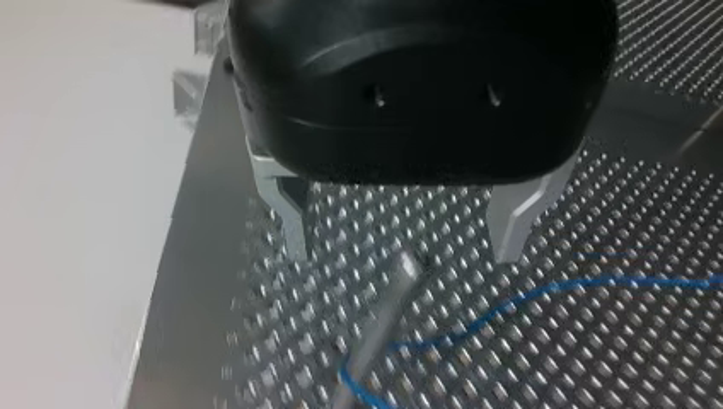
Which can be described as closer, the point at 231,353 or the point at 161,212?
the point at 231,353

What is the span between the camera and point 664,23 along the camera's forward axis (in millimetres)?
699

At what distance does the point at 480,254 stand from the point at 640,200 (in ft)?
0.61

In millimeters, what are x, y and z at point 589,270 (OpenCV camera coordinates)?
(171, 38, 401)

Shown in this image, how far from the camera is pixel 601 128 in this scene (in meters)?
0.52

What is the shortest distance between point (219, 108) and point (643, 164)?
0.39 metres

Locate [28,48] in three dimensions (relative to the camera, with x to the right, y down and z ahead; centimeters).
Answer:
(-28.2, -14.4, 43.1)

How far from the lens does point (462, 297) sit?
359mm

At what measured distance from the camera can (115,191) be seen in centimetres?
35.9

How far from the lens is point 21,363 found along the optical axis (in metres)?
0.27

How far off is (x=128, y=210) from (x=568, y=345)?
1.025ft

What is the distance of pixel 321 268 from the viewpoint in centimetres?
34.6

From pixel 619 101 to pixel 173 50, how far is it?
0.46m

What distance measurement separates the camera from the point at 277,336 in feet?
1.02

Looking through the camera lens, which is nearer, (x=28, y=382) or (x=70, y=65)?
(x=28, y=382)

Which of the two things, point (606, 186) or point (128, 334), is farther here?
point (606, 186)

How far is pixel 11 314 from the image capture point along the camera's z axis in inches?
11.38

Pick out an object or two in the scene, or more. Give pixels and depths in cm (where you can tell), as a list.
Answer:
- thin upright post (381,328): 20.1 cm
- blue cable (527,295)
